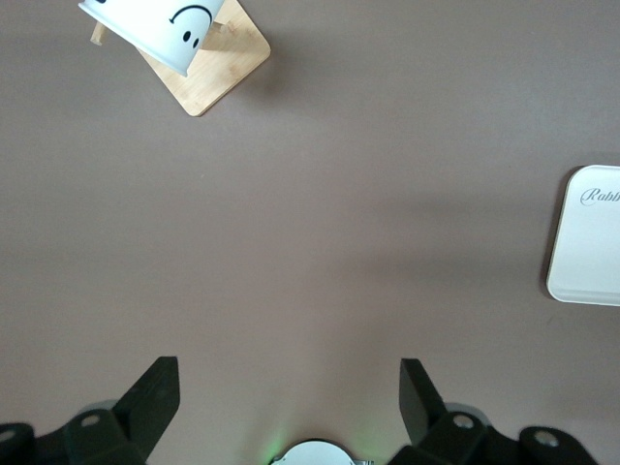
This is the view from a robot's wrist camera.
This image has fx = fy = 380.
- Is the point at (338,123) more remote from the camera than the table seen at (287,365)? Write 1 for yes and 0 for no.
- 0
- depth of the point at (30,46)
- about 569 millimetres
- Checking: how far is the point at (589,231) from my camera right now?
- about 585 millimetres
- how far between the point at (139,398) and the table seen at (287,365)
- about 577 millimetres
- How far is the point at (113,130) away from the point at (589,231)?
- about 768 millimetres
